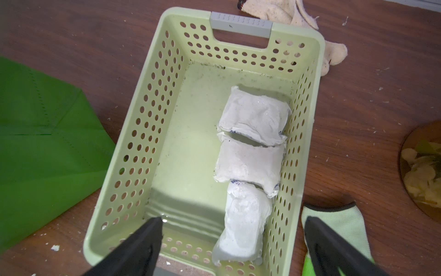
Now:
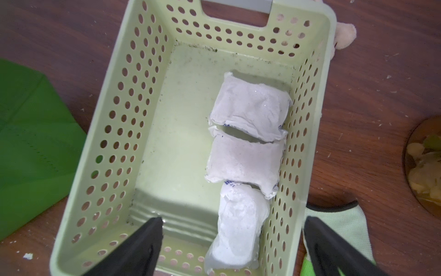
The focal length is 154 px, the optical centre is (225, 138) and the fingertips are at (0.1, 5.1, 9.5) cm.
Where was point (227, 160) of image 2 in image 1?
[233, 161]
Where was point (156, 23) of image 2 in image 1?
[175, 47]
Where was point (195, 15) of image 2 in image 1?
[207, 40]
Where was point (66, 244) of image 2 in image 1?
[96, 229]
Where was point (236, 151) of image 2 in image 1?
[241, 153]
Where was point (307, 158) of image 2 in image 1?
[303, 157]
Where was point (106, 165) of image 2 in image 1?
[131, 163]
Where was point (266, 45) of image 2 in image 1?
[267, 63]
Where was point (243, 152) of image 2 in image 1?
[247, 154]
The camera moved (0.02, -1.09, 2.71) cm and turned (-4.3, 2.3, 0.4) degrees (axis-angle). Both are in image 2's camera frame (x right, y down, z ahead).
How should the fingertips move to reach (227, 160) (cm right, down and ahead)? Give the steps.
Same point in image 1: (233, 161)
Lens distortion: small
Corrected for the turn = (233, 161) rotated by (4.3, -2.3, -0.4) degrees = (227, 149)
Parallax in y = 149 − 160 = -11 px
Pixels from centre = 149 − 138 = 11 px
Depth = (focal length × move down − pixels from centre × move ahead) / parallax = (154 × (-1.09) − 11 × 2.71) / (-11) = (-167.86 − 29.81) / (-11) = -197.67 / (-11) = 18.0 cm
Right of the camera ≈ 0.2 cm
Down from the camera ≈ 2.4 cm
From the fingertips = (right, down, depth) − fingertips = (0.2, 2.4, 18.0) − (0.1, 5.1, 9.5) = (0.1, -2.7, 8.5) cm
Between the fingers? no
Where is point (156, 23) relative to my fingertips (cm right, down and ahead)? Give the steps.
Same point in image 1: (175, 47)
Lens distortion: small
Corrected for the turn = (175, 47) rotated by (4.3, -2.3, -0.4) degrees = (165, 30)
Parallax in x = 165 − 156 = 9 px, too small to triangulate
Depth ≈ 19.5 cm
Right of the camera ≈ -8.8 cm
Down from the camera ≈ -13.5 cm
From the fingertips = (right, down, depth) − fingertips = (-8.8, -13.5, 19.5) − (0.1, 5.1, 9.5) = (-8.9, -18.6, 10.0) cm
Between the fingers? no
